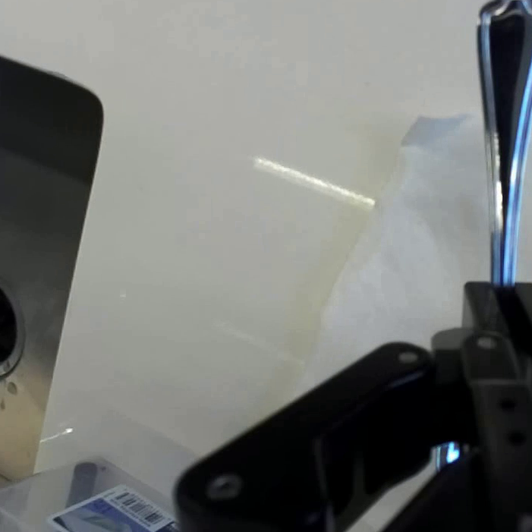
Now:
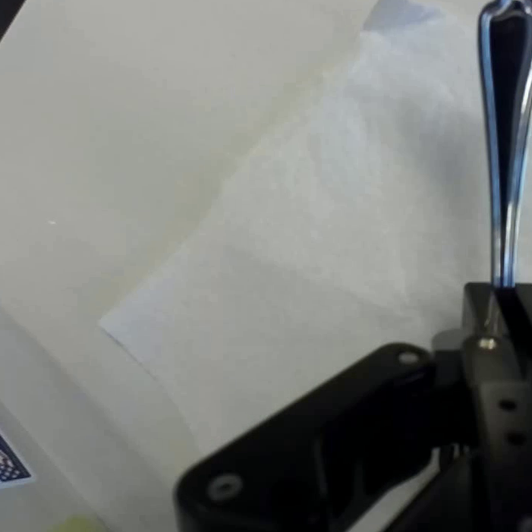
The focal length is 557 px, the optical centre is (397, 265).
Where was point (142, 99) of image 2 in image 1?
[228, 249]
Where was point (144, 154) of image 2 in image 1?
[246, 295]
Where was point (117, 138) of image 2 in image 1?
[218, 287]
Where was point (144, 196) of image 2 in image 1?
[259, 330]
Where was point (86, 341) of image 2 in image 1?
hidden
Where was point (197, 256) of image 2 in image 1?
[321, 370]
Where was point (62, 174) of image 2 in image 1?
[182, 326]
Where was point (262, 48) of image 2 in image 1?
[318, 181]
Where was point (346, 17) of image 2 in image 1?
[384, 138]
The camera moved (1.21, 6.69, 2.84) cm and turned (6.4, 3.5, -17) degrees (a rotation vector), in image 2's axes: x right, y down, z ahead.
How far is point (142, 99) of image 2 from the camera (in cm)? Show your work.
Match in image 1: (228, 249)
Lens distortion: small
With the camera's turn undone = (228, 249) rotated by (-6.4, -3.5, 17) degrees = (194, 256)
Disparity in y = 256 − 99 = 157 px
Pixels from centre = 256 − 265 = -9 px
Depth = (focal length × move down − pixels from centre × move ahead) / disparity = (557 × 6.69 − (-9) × 2.84) / 157 = (3726.33 − (-25.56)) / 157 = 3751.89 / 157 = 23.9 cm
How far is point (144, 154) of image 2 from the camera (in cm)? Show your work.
Match in image 1: (246, 295)
Lens distortion: small
With the camera's turn undone = (246, 295) rotated by (-6.4, -3.5, 17) degrees = (196, 306)
Disparity in y = 306 − 154 = 152 px
Pixels from centre = 306 − 265 = 41 px
Depth = (focal length × move down − pixels from centre × move ahead) / disparity = (557 × 6.69 − 41 × 2.84) / 152 = (3726.33 − 116.44) / 152 = 3609.89 / 152 = 23.7 cm
